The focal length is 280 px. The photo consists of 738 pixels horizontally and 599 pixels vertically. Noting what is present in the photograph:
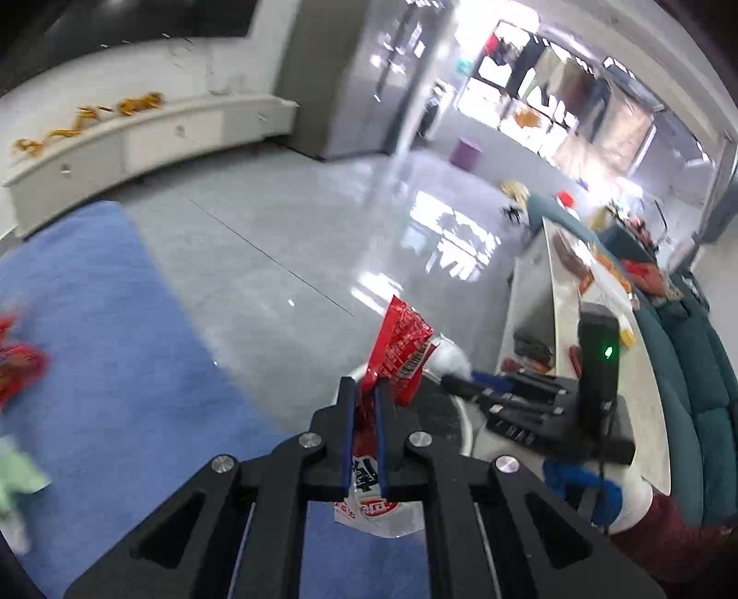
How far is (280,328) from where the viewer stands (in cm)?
77.8

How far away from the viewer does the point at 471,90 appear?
2.72 meters

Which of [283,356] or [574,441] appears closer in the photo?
[574,441]

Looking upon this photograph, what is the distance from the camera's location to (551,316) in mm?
791

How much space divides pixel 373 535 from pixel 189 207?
4.334ft

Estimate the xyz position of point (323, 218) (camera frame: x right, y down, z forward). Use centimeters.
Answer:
(-19.2, -42.0, 124.2)

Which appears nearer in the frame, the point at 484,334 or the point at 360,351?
the point at 360,351

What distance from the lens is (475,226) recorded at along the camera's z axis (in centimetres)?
182.8

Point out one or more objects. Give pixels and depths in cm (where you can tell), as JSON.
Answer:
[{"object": "low white table", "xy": [563, 295], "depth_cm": 61.0}, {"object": "teal sofa", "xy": [701, 378]}, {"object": "round white trash bin", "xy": [464, 426]}]

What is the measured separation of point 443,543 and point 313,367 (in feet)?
2.34

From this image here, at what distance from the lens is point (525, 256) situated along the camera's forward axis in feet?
4.19

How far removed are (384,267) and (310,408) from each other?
2.177 feet

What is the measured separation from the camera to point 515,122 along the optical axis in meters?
2.75

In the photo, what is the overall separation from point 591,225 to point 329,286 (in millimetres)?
3587

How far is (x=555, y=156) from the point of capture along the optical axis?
8.854 ft

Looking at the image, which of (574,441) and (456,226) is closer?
(574,441)

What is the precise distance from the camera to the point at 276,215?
1.15 meters

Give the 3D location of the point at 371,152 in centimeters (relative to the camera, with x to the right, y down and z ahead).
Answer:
(5.1, -135.5, 216.2)
